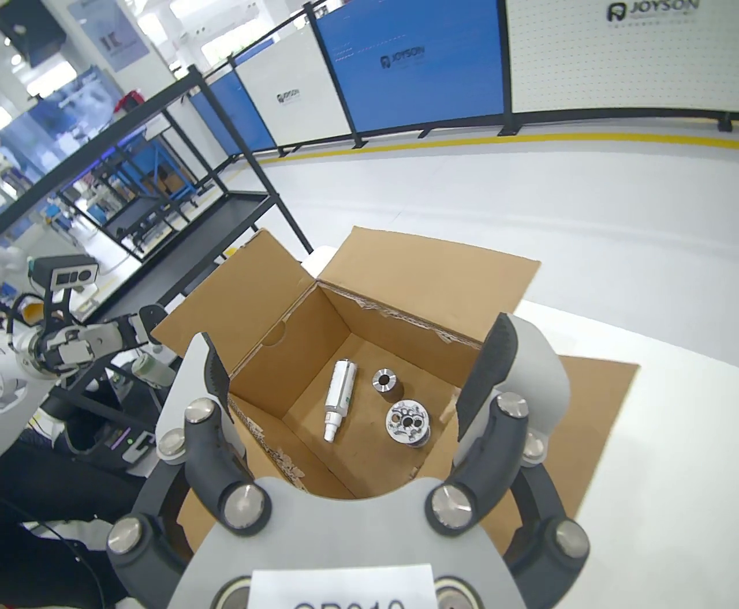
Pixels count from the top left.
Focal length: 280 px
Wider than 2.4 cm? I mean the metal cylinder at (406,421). Yes
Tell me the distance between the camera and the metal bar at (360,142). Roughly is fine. 282 cm
